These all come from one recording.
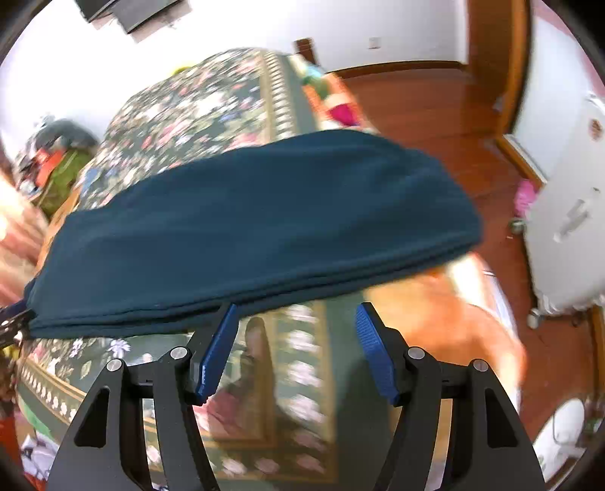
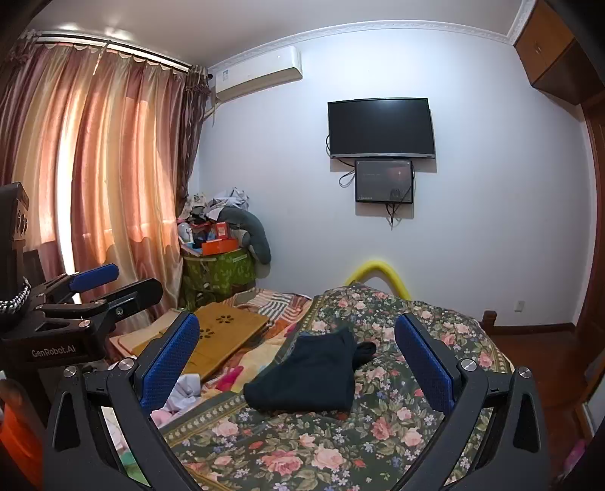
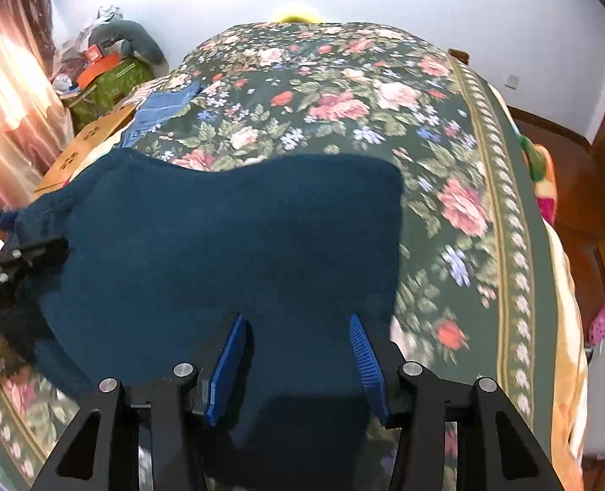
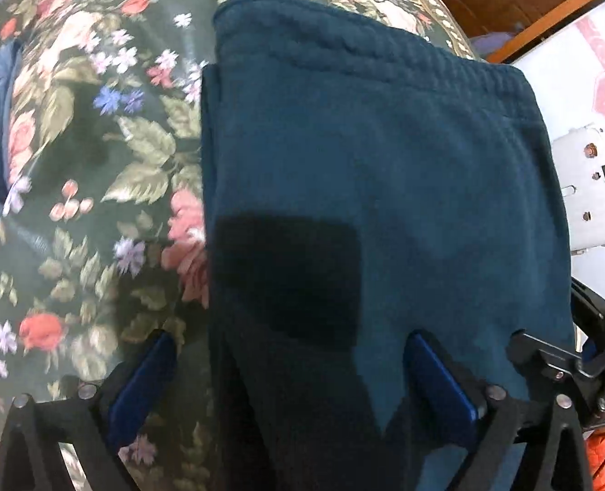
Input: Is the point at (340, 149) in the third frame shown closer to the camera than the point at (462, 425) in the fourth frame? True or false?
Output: false
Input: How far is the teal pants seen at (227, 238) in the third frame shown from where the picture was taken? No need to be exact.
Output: 144 millimeters
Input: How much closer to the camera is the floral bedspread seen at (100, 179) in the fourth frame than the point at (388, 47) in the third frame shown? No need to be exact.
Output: 255 millimeters
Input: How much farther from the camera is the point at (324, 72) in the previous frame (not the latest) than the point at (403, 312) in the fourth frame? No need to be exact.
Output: 159 millimeters
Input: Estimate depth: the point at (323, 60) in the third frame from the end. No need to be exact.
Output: 1410 millimeters
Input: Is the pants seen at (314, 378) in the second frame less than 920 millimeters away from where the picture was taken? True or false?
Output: true
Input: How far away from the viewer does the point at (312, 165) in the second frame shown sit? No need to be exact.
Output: 1654 millimeters
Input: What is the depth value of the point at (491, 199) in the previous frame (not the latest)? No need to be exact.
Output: 191 millimeters
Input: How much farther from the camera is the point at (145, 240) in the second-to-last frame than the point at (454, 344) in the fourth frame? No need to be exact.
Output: 25 millimeters
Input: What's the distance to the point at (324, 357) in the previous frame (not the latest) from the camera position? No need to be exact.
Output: 114 millimeters
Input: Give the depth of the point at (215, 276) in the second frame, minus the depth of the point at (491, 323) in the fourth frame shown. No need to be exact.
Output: 1487 millimeters
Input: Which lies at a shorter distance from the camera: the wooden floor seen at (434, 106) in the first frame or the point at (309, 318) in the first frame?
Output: the point at (309, 318) in the first frame
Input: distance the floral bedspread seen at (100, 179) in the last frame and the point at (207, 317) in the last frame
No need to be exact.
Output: 77 millimeters
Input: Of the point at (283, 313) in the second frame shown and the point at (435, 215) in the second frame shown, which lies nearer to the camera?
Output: the point at (283, 313) in the second frame shown
